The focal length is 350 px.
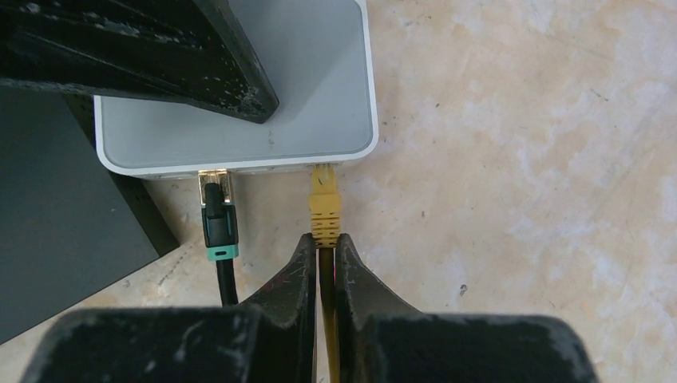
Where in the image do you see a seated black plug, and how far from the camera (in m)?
(219,227), 0.131 m

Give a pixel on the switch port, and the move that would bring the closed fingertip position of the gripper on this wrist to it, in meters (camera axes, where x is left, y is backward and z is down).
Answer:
(322, 164), offset (0.002, 0.013, -0.032)

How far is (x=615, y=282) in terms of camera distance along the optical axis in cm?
18.9

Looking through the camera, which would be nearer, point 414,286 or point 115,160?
point 115,160

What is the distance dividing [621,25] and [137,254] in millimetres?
262

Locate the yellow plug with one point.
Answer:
[322,209]

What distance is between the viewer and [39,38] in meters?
0.085

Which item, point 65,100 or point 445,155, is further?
point 445,155

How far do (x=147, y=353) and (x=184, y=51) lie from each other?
0.086 metres

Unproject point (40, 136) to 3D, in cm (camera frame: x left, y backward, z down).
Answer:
(10.5, -12.0, -2.0)

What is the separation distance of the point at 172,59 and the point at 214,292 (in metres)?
0.102

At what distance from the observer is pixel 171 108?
124mm

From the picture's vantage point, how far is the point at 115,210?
0.411 feet

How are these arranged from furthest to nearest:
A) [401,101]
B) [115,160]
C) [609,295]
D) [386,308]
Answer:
[609,295] > [401,101] > [115,160] > [386,308]

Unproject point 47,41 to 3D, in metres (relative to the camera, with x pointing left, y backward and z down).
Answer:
(0.074, -0.086, -0.039)

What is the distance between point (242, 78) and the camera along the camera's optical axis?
10.6cm

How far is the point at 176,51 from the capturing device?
0.308 feet

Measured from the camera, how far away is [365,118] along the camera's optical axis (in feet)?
0.437

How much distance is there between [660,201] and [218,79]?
23.9 cm

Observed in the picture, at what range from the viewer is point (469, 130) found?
17.3 centimetres
